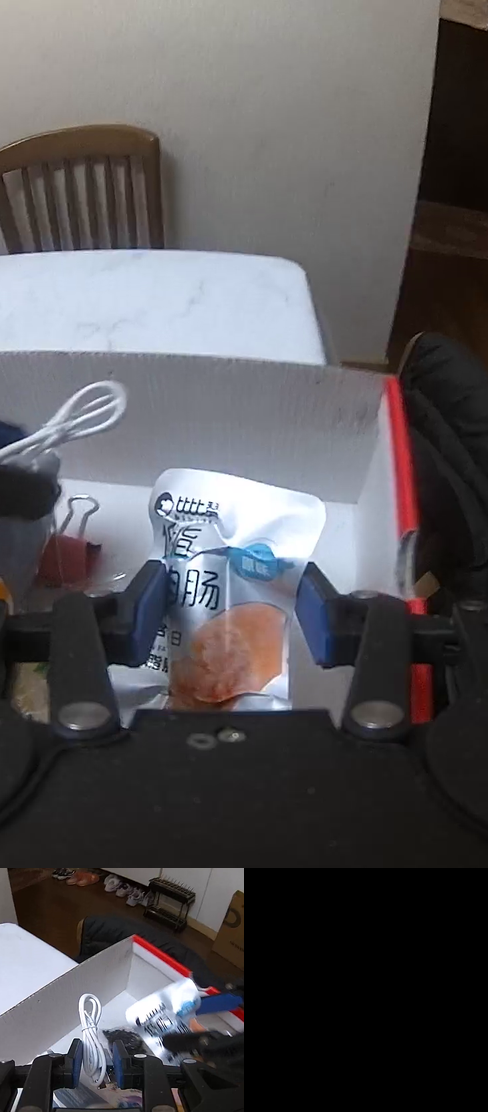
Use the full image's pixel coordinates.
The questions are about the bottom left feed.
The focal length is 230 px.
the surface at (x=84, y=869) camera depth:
227 cm.
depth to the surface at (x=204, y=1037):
15 cm.
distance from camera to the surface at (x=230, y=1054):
13 cm.
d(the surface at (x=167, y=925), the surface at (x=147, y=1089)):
184 cm.
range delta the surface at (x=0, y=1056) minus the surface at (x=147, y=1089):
14 cm.
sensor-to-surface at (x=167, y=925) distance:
179 cm.
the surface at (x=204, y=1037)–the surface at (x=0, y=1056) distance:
20 cm.
